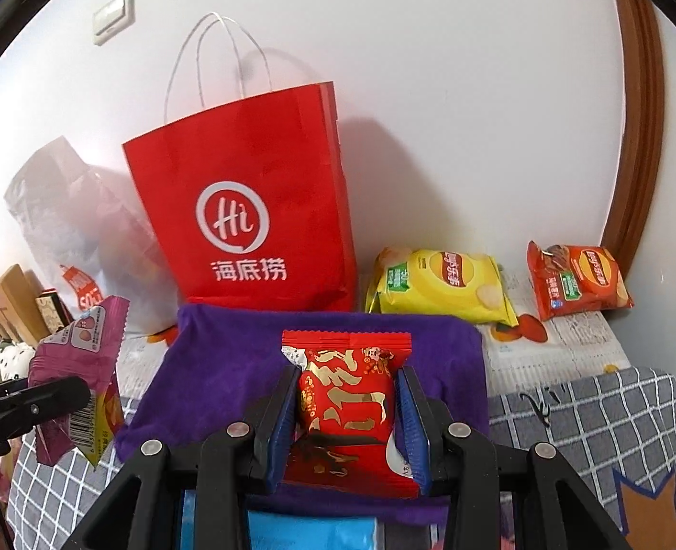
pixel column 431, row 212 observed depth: 39.1 cm.
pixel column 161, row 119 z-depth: 32.7 cm.
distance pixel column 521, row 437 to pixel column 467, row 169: 32.7 cm.
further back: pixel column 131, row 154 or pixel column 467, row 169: Pixel column 467, row 169.
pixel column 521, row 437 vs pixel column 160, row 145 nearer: Pixel column 521, row 437.
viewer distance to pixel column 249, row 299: 34.7 cm.
